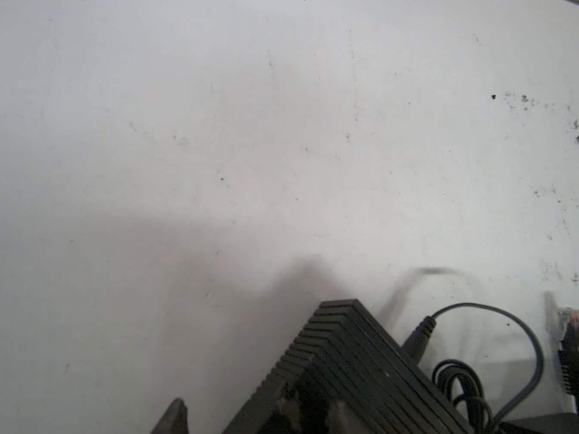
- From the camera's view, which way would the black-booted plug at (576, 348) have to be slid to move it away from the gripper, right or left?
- Right.
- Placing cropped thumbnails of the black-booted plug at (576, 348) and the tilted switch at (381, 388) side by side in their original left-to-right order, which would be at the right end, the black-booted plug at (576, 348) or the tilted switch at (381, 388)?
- The black-booted plug.
